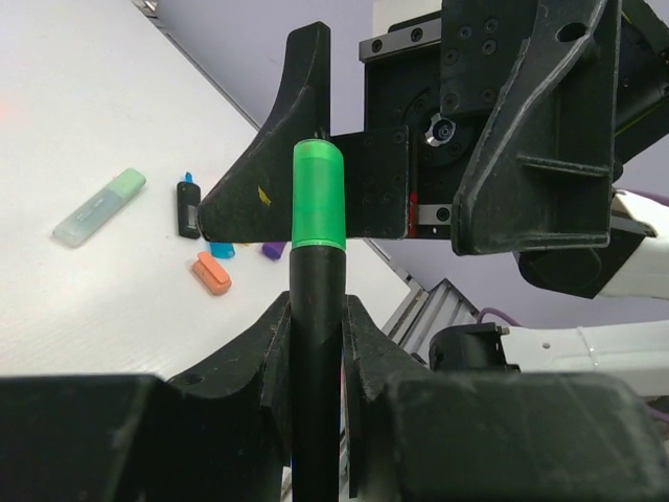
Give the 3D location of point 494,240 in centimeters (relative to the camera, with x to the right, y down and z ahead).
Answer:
(3.6, -0.4, 9.2)

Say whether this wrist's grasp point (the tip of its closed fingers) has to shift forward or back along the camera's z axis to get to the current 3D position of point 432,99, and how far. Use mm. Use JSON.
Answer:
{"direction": "forward", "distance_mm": 34}

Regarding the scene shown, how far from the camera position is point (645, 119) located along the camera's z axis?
0.206 meters

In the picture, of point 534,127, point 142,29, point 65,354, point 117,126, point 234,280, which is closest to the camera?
point 534,127

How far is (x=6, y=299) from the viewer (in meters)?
0.302

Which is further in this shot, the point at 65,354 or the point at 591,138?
the point at 65,354

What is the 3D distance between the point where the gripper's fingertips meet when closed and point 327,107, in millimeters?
92

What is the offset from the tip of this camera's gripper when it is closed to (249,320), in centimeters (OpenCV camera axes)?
(-8.5, 5.0, 27.4)

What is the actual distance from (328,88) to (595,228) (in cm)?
12.4

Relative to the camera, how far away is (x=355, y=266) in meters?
0.600

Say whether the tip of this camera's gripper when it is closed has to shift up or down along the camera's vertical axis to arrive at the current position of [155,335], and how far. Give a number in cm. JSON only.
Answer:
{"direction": "down", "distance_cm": 5.2}

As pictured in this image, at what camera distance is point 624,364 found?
12.84 inches

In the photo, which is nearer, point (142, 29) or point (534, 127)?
point (534, 127)

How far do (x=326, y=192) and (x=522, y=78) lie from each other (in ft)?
0.212

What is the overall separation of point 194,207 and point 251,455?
1.421ft

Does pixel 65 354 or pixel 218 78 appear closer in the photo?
pixel 65 354

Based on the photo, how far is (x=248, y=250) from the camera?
487 millimetres

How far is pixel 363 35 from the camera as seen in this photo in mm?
622

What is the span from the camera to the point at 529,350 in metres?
0.359

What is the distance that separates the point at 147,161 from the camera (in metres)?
0.480

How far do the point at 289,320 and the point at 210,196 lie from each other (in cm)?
5.3

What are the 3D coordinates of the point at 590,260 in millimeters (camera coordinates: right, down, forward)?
(149, 2, 240)

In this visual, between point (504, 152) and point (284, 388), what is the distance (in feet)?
0.248

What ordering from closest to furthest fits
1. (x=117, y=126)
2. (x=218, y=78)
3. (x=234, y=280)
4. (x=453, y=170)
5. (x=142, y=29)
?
(x=453, y=170)
(x=234, y=280)
(x=117, y=126)
(x=142, y=29)
(x=218, y=78)

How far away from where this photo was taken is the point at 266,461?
70 mm

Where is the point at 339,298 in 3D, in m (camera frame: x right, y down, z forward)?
(0.000, 0.012, 0.118)

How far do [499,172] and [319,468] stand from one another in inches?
3.36
